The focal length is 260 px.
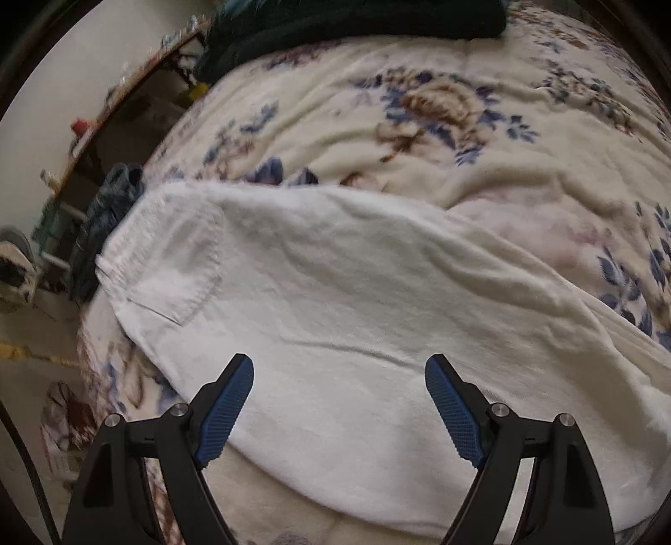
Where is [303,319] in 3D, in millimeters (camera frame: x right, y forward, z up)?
(-22, 172, -32)

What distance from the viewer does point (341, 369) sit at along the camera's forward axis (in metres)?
0.154

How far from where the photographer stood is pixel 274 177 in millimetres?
253

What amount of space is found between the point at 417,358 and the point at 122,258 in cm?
34.5

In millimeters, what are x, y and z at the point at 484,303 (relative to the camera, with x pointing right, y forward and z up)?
(93, 141, -19)

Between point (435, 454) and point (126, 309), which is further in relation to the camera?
point (126, 309)

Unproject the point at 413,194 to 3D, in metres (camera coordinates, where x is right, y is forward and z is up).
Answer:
(0.064, 0.199, 0.064)

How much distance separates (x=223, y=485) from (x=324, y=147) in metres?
0.339

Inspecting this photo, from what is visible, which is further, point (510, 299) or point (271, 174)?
point (271, 174)

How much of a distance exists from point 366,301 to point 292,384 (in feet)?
0.243

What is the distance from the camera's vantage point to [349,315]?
164 millimetres

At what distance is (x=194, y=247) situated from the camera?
0.224 m

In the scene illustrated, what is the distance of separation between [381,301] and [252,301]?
3.79 inches

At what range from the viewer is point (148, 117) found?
86.2cm

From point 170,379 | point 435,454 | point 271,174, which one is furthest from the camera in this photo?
point 271,174

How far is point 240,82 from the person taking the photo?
405 millimetres

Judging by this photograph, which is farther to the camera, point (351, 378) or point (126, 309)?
point (126, 309)

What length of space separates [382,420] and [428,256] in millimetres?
106

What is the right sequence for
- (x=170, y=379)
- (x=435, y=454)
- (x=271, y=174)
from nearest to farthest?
(x=435, y=454), (x=170, y=379), (x=271, y=174)

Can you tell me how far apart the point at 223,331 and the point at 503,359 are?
0.661 feet

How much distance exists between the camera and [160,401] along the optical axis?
0.669 ft

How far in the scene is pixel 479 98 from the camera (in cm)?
22.3

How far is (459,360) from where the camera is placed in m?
0.137
